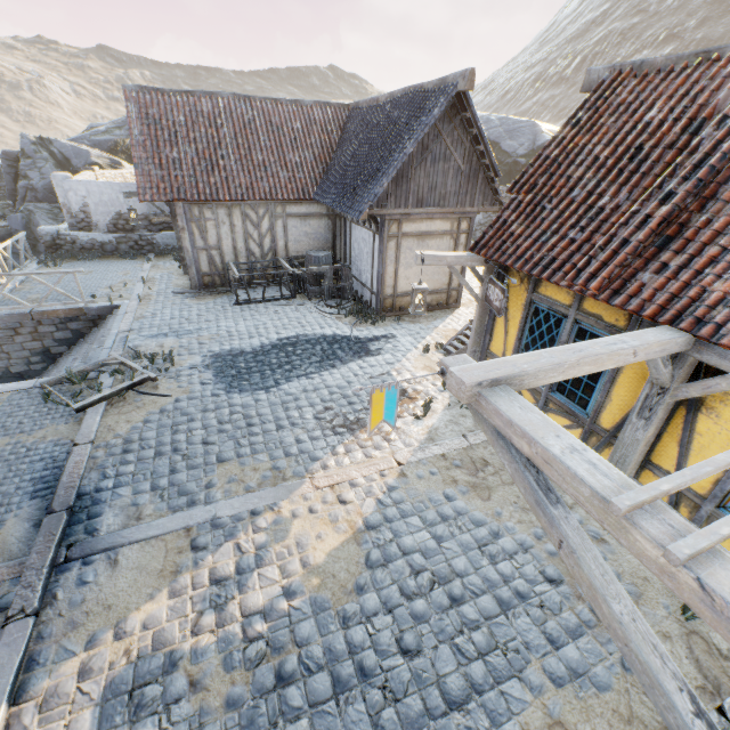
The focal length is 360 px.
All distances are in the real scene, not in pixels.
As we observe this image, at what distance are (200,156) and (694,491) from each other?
14519 millimetres

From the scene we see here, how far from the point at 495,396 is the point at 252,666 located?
141 inches

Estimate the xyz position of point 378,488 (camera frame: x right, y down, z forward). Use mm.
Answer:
(201, 1898, 5598)

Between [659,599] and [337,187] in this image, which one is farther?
[337,187]

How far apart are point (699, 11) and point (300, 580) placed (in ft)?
356

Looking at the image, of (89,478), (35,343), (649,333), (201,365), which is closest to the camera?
(649,333)

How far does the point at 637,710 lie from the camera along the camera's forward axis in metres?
3.44

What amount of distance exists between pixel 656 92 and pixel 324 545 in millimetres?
8120

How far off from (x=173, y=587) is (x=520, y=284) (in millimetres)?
6645

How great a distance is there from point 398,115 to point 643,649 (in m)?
12.0

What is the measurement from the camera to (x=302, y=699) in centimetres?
342

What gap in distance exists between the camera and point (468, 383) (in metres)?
2.80

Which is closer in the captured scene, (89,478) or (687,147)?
(687,147)

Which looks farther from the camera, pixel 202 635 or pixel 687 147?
pixel 687 147

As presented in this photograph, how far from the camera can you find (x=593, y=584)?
2.24 meters

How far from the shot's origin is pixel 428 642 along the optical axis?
3855 millimetres

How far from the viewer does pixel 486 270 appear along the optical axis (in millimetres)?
6758

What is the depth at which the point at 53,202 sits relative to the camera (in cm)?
2177

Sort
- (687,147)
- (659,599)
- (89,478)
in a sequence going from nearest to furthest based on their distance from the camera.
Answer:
(659,599) < (687,147) < (89,478)

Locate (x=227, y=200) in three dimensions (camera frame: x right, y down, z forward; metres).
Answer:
(-4.43, -5.31, 11.77)

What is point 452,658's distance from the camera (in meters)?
3.74

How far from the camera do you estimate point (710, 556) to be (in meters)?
1.73

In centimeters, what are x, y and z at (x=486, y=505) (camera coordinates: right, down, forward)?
(179, 208, 539)
